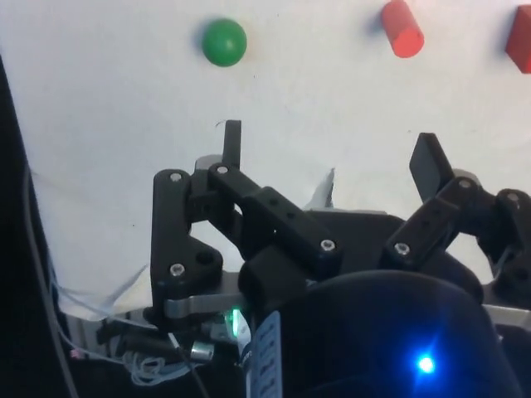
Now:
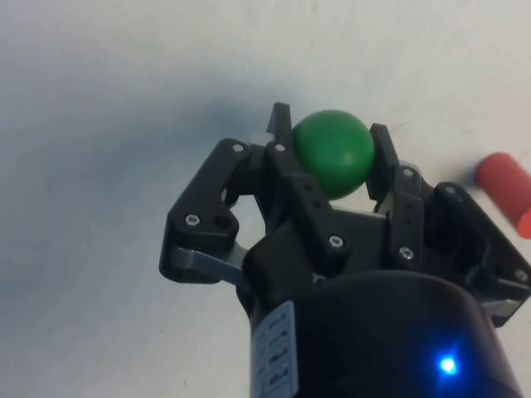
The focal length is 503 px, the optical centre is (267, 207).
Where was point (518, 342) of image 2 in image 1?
[462, 149]
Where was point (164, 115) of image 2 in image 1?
[158, 13]
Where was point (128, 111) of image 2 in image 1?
[136, 14]
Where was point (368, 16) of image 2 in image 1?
out of view
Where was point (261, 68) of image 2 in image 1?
out of view
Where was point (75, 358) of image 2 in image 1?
[148, 188]
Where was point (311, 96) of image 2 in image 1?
out of view
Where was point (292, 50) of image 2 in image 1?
out of view
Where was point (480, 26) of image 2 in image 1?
out of view
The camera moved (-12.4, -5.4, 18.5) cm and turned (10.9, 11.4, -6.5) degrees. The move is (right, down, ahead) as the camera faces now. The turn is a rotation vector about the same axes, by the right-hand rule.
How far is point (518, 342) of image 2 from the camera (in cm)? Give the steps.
Same point in image 1: (462, 149)
Lens distortion: small
Corrected for the turn = (462, 149) rotated by (-10.9, -11.4, 6.5) degrees = (353, 261)
Shift in x = 353 - 518 = -165 px
Pixels from centre = 353 - 267 = 86 px
Depth = (focal length * move right - pixels from centre * move ahead) / shift = (503 * (-12.4) - 86 * 18.5) / (-165) = (-6237.2 - 1591) / (-165) = -7828.2 / (-165) = 47.4 cm
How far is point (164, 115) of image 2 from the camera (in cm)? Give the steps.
Same point in image 1: (158, 13)
Lens distortion: small
Corrected for the turn = (158, 13) rotated by (-10.9, -11.4, 6.5) degrees = (75, 92)
Shift in x = 75 - 164 = -89 px
Pixels from centre = 75 - 267 = -192 px
Depth = (focal length * move right - pixels from centre * move ahead) / shift = (503 * (-12.4) - (-192) * 18.5) / (-89) = (-6237.2 - (-3552)) / (-89) = -2685.2 / (-89) = 30.2 cm
